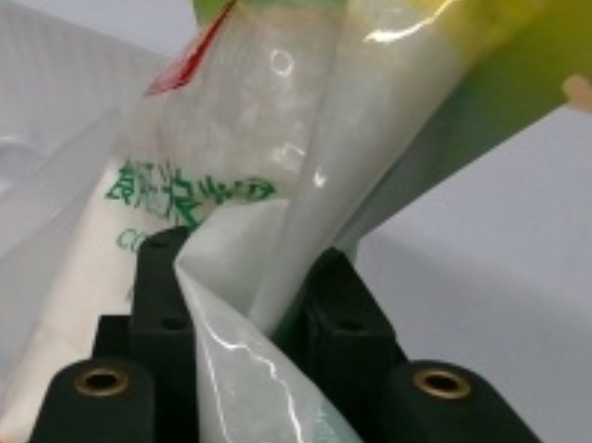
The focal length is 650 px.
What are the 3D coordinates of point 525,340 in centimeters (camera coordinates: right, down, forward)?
(9.5, 5.1, 29.3)

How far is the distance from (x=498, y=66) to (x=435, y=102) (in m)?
0.010

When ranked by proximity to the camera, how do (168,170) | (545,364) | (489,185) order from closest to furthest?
(168,170) < (545,364) < (489,185)

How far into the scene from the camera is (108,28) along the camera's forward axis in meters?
0.463

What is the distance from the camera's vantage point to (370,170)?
9.8 cm

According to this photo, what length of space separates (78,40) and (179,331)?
0.835 ft

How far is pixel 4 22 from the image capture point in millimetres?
319

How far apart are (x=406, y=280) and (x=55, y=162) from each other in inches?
6.67

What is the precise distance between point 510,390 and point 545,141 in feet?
0.536

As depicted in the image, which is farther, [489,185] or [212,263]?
[489,185]

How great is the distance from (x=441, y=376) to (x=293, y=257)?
1.08 inches

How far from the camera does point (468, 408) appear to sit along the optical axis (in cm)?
7.3

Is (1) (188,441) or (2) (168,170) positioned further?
(2) (168,170)

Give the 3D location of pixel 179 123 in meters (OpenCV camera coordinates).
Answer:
(-0.026, -0.022, 0.144)

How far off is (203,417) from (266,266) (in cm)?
3.0

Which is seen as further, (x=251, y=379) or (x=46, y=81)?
(x=46, y=81)

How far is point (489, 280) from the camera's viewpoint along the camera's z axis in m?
0.315

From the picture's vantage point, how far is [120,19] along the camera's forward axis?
47.2 centimetres

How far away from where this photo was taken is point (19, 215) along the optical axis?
0.848ft

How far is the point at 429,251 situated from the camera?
0.326 m

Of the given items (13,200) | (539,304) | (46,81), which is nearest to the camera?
(13,200)

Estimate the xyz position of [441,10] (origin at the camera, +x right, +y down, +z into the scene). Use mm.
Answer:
(19, -29, 96)

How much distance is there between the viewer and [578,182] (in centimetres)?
36.2
